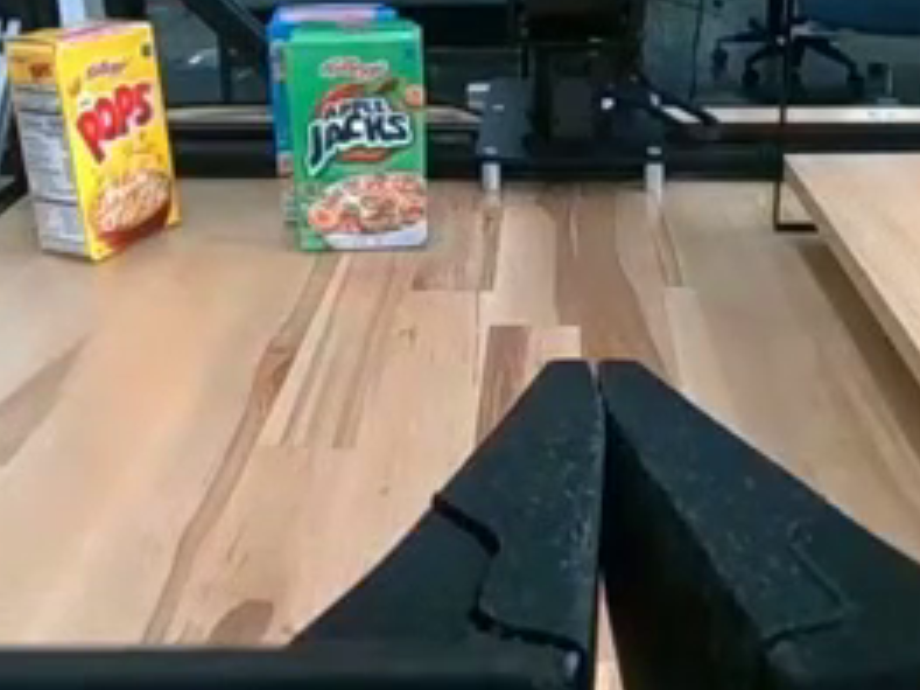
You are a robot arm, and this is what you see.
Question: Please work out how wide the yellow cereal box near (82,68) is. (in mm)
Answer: About 79 mm, judging by the image.

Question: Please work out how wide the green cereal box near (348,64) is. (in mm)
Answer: About 72 mm, judging by the image.

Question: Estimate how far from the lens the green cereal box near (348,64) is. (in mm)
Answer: The camera is 600 mm from the green cereal box near (348,64).

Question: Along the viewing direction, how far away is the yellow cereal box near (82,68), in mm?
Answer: About 611 mm from the camera.

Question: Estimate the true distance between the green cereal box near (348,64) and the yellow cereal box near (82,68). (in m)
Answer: My estimate is 0.146 m.

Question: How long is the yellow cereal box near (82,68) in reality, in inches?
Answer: About 5.0 in.

